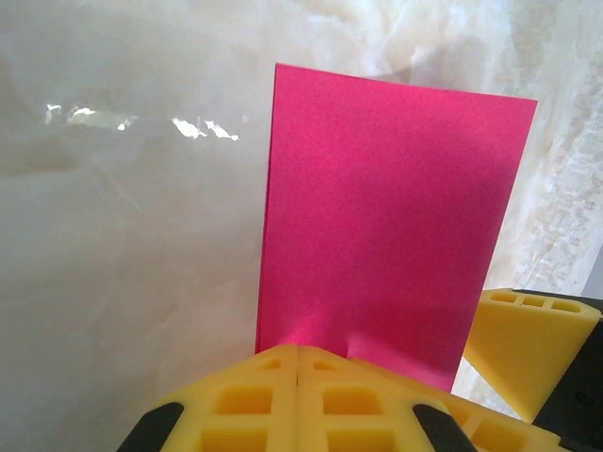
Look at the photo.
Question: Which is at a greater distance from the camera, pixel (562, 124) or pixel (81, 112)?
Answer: I think pixel (562, 124).

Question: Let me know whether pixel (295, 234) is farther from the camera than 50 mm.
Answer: yes

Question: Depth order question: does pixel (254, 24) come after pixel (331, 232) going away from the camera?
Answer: no

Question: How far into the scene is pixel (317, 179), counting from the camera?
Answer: I'd say 88 mm.

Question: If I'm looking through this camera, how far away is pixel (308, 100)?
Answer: It's 80 mm away.

